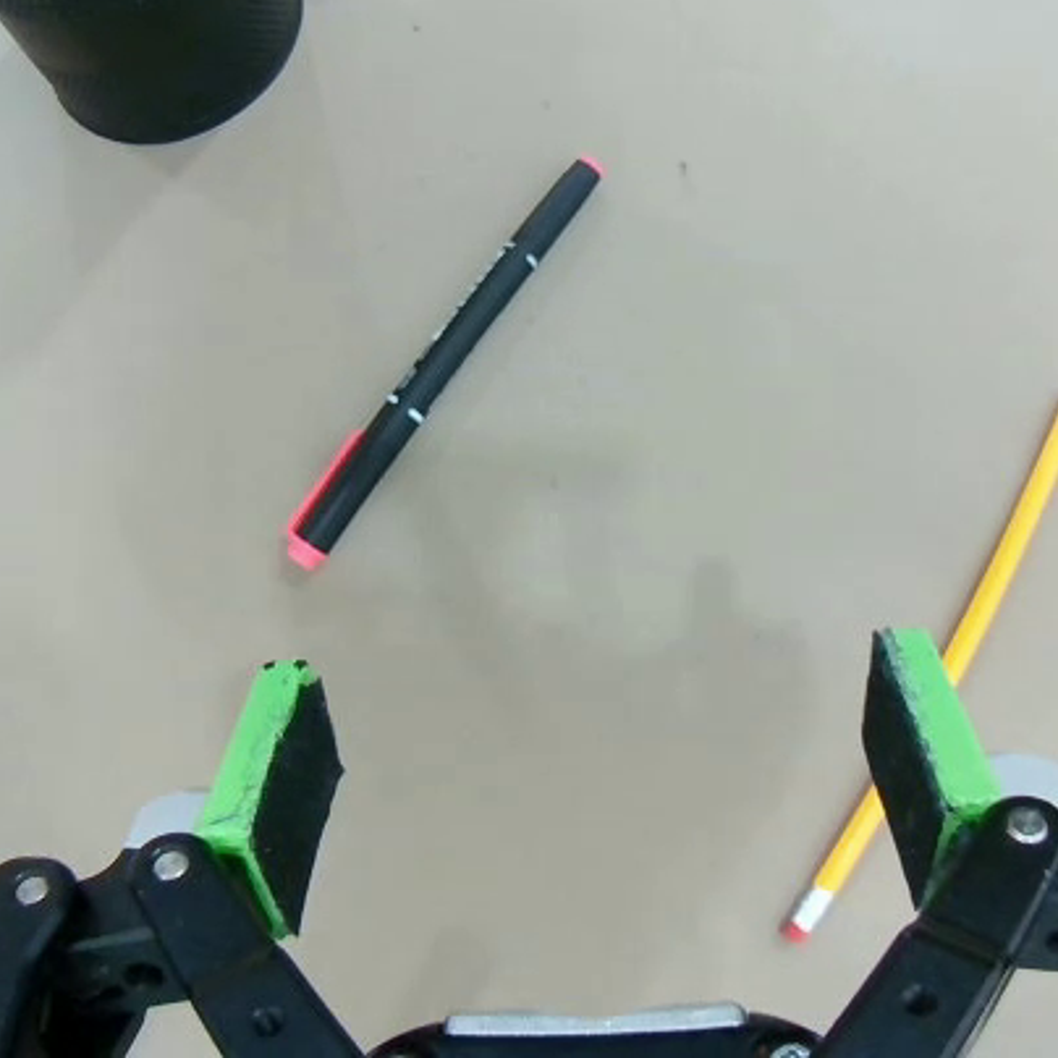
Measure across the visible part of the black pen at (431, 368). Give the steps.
True span: about 13.0 cm
Edge pixels: (294, 557), (584, 159)
Span in pixels = sqrt((584 - 294)^2 + (557 - 159)^2) = 492 px
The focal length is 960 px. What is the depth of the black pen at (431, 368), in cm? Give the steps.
Depth = focal length * true span / span in pixels = 960 * 13.0 / 492 = 25.4 cm
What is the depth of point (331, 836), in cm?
23.3
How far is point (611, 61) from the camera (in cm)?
26.2
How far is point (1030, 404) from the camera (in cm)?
27.0
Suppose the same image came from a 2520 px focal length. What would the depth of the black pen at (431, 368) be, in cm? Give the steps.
Depth = focal length * true span / span in pixels = 2520 * 13.0 / 492 = 66.6 cm
